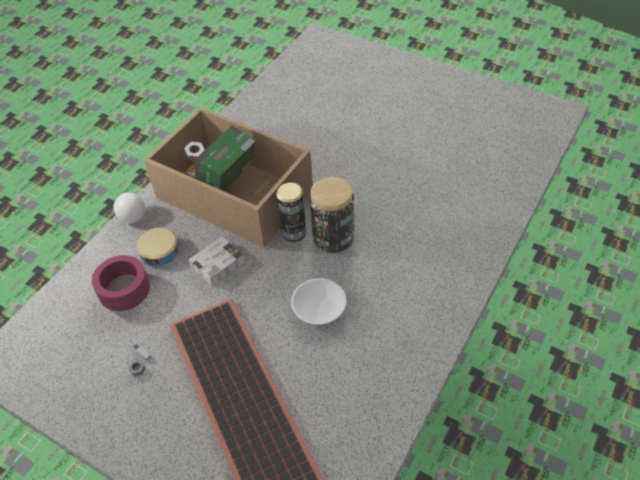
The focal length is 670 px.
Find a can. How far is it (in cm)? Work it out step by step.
Location: (291, 212)
Opposite edges: (279, 213), (304, 211)
Apparent size = √((304 − 279)² + (213 − 211)²) = 25 px
Actual size ≈ 5.1 cm
Distance from the camera = focal length × actual size / apparent size = 670 × 5.1 / 25 = 136.7 cm
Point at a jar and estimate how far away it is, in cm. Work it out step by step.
Location: (332, 214)
Opposite edges: (331, 177), (331, 252)
Apparent size = 252 − 177 = 75 px
Actual size ≈ 15.9 cm
Distance from the camera = focal length × actual size / apparent size = 670 × 15.9 / 75 = 142.0 cm
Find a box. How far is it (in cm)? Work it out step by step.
Location: (216, 261)
Opposite edges: (199, 273), (234, 247)
Apparent size = √((234 − 199)² + (273 − 247)²) = 44 px
Actual size ≈ 9.2 cm
Distance from the camera = focal length × actual size / apparent size = 670 × 9.2 / 44 = 140.1 cm
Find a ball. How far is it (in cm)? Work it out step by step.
Location: (129, 207)
Opposite edges: (114, 208), (145, 208)
Apparent size = 145 − 114 = 31 px
Actual size ≈ 6.5 cm
Distance from the camera = focal length × actual size / apparent size = 670 × 6.5 / 31 = 140.5 cm
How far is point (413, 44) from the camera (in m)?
3.070
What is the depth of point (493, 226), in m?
1.449
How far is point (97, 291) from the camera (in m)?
1.324
